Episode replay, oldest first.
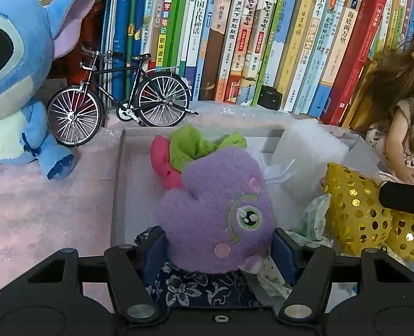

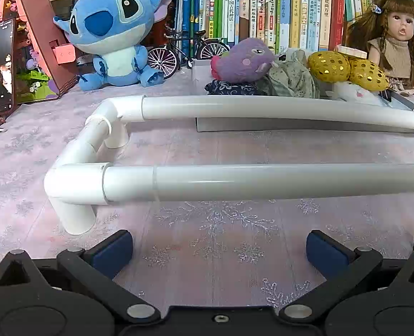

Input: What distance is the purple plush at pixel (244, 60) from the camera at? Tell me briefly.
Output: I'd estimate 29.3 centimeters.
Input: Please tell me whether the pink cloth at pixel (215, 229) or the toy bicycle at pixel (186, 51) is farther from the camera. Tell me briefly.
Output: The toy bicycle, it's more distant.
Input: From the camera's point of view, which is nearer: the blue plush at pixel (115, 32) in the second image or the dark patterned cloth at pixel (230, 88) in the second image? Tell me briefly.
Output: The dark patterned cloth is nearer.
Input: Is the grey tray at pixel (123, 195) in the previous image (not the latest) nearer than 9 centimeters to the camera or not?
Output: no
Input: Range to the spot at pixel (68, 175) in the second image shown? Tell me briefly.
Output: It's 14.2 centimeters away.
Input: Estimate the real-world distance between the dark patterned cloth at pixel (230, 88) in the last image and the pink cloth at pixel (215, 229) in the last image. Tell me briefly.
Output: My estimate is 18.1 centimeters.
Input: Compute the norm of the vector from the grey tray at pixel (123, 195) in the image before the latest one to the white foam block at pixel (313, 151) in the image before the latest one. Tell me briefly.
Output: My estimate is 17.2 centimeters.
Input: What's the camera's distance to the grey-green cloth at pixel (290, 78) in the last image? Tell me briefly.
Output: Approximately 30.4 centimeters.
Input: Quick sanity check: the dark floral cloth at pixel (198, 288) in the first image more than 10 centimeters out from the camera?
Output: yes
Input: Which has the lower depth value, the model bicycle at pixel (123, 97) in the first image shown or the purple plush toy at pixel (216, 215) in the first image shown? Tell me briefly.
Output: The purple plush toy, it seems.
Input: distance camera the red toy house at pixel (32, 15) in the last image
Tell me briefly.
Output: The depth is 33.4 centimeters.
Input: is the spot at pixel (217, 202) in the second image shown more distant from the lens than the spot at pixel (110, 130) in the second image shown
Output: no
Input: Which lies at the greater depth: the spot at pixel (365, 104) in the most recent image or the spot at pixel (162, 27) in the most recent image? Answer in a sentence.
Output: The spot at pixel (162, 27) in the most recent image, it's more distant.
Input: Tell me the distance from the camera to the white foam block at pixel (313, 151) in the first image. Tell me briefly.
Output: 23.2 centimeters from the camera.
